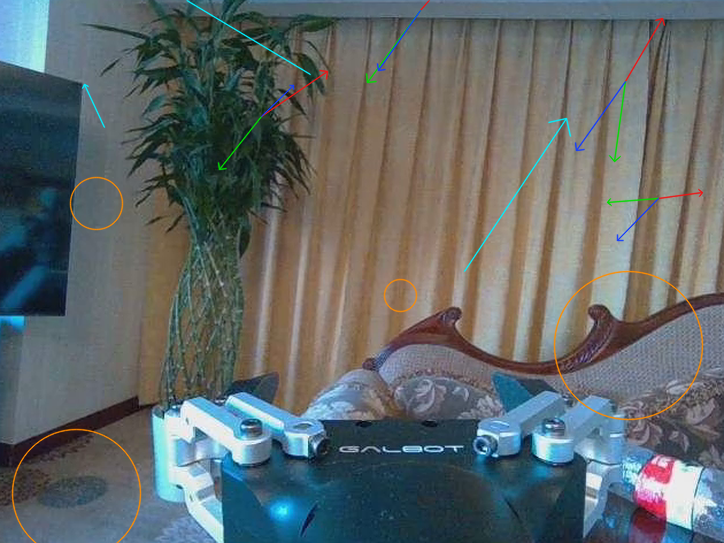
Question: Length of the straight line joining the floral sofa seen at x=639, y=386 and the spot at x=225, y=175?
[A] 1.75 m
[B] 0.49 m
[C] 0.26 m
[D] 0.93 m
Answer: A

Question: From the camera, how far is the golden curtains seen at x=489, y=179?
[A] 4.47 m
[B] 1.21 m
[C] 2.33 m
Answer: C

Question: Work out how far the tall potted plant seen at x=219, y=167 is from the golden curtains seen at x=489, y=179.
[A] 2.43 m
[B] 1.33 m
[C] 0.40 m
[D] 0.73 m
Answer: B

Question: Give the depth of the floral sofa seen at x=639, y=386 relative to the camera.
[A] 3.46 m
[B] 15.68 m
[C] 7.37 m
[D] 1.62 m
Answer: D

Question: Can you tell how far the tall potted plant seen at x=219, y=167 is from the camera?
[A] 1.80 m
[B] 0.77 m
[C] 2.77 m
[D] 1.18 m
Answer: A

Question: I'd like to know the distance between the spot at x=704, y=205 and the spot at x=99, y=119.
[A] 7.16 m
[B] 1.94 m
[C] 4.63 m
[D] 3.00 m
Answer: D

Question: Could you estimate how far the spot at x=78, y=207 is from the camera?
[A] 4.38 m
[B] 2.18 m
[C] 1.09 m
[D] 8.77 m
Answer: B

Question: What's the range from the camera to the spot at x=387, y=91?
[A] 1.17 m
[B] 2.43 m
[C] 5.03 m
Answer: B

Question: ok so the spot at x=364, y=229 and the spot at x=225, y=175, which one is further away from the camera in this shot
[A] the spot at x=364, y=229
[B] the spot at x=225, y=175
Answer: A

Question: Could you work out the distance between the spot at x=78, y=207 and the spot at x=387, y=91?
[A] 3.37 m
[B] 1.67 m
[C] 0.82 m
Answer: B

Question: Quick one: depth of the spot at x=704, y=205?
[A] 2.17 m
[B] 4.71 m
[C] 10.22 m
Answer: A

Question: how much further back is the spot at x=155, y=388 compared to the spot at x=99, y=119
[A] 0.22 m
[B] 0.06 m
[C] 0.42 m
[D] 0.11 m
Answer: C

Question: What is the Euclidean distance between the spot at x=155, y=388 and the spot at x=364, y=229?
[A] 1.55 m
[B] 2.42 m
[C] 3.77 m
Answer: A

